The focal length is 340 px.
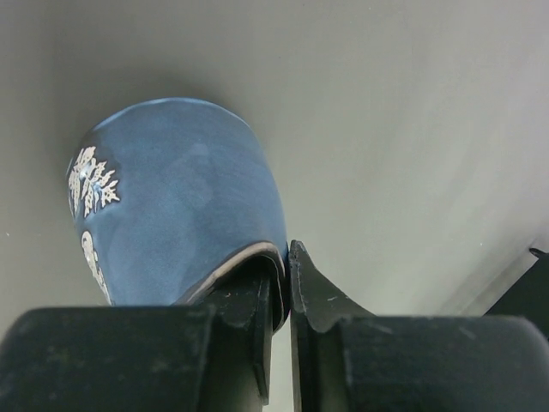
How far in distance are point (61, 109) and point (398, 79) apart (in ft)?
0.601

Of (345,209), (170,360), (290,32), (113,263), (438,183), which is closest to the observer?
(170,360)

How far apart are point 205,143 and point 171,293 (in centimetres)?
5.5

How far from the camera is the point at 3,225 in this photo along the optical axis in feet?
0.515

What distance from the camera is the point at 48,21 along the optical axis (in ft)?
0.437

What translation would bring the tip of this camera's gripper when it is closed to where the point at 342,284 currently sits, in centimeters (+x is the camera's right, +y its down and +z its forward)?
(4.9, 4.2, 11.4)

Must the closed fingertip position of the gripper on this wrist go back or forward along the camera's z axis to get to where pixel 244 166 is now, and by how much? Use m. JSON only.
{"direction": "back", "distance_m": 0.023}

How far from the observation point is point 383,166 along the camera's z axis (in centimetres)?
22.9

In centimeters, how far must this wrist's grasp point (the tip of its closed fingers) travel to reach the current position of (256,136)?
7.0

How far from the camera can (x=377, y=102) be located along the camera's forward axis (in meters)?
0.206

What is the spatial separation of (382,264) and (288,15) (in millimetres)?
194

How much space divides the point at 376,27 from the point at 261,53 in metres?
0.069

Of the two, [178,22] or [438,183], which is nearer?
[178,22]

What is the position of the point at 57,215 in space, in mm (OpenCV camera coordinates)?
(-110, 5, 164)

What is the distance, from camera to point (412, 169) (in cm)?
24.0

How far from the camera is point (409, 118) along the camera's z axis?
0.220 m

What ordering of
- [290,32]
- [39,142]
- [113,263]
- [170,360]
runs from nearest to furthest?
[170,360], [113,263], [39,142], [290,32]

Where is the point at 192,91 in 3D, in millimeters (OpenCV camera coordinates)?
(-42, -57, 164)

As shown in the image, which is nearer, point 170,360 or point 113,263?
point 170,360

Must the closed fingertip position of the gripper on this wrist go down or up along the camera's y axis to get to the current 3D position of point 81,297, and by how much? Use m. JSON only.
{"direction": "down", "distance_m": 0.032}

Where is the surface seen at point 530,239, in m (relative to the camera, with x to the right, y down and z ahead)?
(0.262, 0.035, 0.345)

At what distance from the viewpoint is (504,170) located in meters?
0.281

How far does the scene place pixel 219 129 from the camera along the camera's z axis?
13.3 cm

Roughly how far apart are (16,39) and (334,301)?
15.7cm

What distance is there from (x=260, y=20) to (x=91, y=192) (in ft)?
0.367

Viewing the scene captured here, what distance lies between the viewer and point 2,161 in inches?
5.78
